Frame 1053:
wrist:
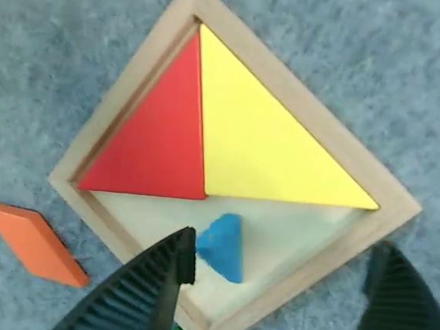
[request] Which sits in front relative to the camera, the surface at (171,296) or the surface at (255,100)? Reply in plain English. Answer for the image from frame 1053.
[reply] The surface at (171,296) is nearer.
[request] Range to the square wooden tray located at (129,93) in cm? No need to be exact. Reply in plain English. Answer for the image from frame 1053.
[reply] Looks like 15 cm.
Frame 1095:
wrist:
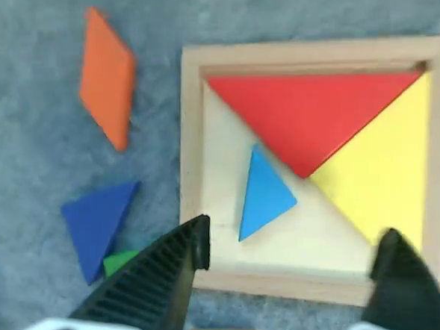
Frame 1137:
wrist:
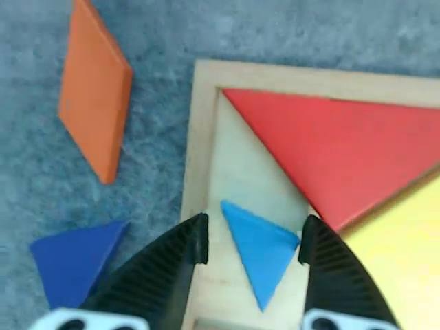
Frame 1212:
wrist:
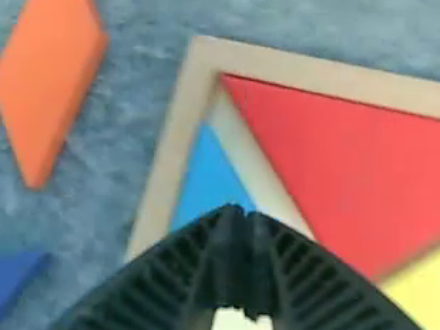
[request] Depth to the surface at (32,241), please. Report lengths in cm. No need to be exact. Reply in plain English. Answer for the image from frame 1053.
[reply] The camera is 19 cm from the surface at (32,241).
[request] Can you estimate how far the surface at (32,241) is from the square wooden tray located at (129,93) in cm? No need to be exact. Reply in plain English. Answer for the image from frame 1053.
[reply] Roughly 11 cm in a straight line.
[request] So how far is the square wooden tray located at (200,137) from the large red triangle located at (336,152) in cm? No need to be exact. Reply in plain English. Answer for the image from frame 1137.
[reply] Roughly 5 cm in a straight line.
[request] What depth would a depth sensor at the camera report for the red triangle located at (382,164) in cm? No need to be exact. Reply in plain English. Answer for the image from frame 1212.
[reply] Estimated at 17 cm.
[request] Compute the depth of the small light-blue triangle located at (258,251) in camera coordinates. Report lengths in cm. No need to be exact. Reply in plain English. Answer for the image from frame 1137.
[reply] 12 cm from the camera.
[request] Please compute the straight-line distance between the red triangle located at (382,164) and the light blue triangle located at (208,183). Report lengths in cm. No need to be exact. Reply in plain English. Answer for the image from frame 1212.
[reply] approx 5 cm
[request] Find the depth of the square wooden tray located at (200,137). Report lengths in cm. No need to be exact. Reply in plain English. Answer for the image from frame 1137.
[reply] That's 12 cm.
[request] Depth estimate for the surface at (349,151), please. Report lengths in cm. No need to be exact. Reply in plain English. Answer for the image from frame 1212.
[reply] 17 cm or so.
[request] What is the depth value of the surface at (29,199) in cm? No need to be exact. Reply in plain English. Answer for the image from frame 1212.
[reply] The depth is 20 cm.
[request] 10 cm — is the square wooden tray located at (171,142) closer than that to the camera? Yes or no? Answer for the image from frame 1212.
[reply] no
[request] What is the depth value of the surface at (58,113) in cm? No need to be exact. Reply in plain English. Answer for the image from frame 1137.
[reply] It's 14 cm away.
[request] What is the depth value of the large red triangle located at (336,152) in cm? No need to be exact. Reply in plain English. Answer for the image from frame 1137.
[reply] The camera is 11 cm from the large red triangle located at (336,152).
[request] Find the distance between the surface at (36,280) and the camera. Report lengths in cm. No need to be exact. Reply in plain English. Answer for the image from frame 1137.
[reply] Its depth is about 15 cm.
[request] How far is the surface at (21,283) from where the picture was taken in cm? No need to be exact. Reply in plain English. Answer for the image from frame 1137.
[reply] It's 15 cm away.
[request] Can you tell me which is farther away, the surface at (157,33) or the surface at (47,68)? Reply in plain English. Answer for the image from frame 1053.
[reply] The more distant is the surface at (47,68).
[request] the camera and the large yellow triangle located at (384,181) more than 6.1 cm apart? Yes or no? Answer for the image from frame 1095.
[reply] yes
